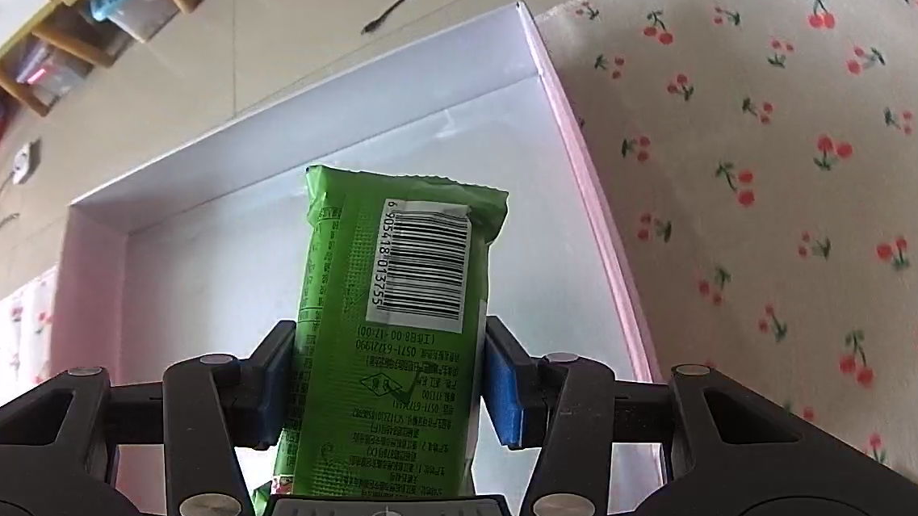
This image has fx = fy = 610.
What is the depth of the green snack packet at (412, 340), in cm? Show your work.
Real span ≈ 3.6 cm
Edge pixels: (296, 329), (479, 347)
Span in pixels = √((479 − 296)² + (347 − 329)²) = 184 px
Distance from the camera = focal length × real span ÷ span in pixels = 610 × 3.6 ÷ 184 = 11.9 cm
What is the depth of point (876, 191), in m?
0.16
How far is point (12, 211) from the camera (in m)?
1.06
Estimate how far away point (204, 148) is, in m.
0.27
